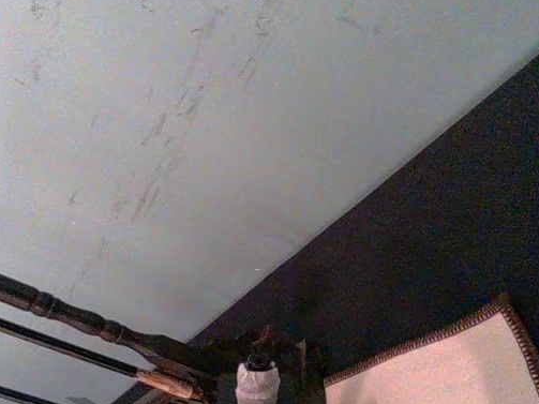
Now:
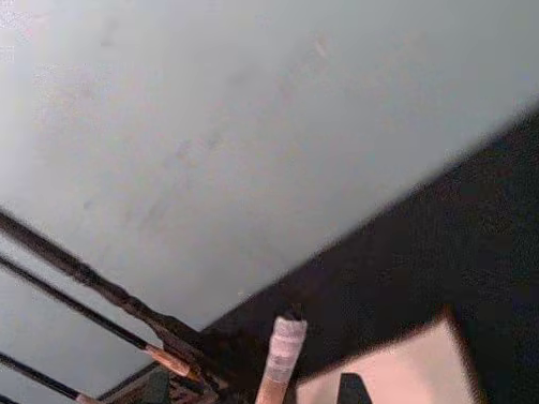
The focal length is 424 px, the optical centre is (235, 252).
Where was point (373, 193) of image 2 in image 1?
[395, 141]
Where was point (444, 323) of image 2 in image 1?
[500, 315]
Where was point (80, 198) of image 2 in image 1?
[62, 194]
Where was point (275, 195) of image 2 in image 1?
[277, 160]
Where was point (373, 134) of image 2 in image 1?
[386, 68]
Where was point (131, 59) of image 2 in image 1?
[71, 24]
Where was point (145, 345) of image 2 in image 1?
[135, 372]
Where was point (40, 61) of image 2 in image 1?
out of view
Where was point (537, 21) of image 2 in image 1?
out of view
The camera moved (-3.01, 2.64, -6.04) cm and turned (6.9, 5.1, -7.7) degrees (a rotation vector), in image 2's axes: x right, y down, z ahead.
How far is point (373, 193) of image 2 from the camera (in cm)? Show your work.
Match in image 1: (395, 141)
Lens distortion: small
Without the rotation = (395, 141) rotated by (-6.9, -5.1, 7.7) degrees = (360, 215)
Shift in y = 215 - 193 = 22 px
Pixels from centre = 215 - 252 = -37 px
Depth = (focal length * move down - pixels from centre * move ahead) / shift = (424 * 2.64 - (-37) * (-6.04)) / 22 = (1119.36 - 223.48) / 22 = 895.88 / 22 = 40.7 cm
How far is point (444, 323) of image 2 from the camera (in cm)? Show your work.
Match in image 1: (500, 315)
Lens distortion: small
Without the rotation = (500, 315) rotated by (-6.9, -5.1, 7.7) degrees = (443, 396)
Shift in y = 396 - 323 = 73 px
Pixels from centre = 396 - 252 = 144 px
Depth = (focal length * move down - pixels from centre * move ahead) / shift = (424 * 2.64 - 144 * (-6.04)) / 73 = (1119.36 - (-869.76)) / 73 = 1989.12 / 73 = 27.2 cm
